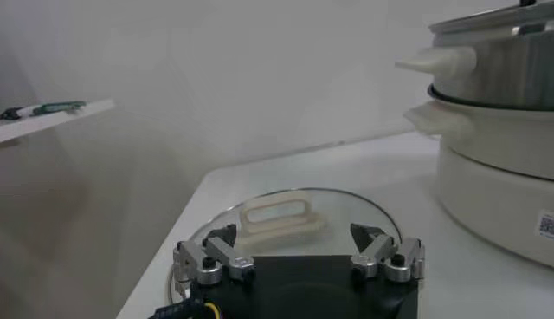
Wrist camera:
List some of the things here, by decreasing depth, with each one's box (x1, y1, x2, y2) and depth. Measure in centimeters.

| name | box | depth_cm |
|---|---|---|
| white shelf | [0, 100, 115, 143] | 33.7 |
| glass pot lid | [190, 188, 402, 256] | 33.4 |
| white electric cooker | [397, 2, 554, 266] | 23.4 |
| stainless steel steamer pot | [396, 2, 554, 111] | 21.8 |
| glass pot lid | [429, 2, 554, 34] | 20.0 |

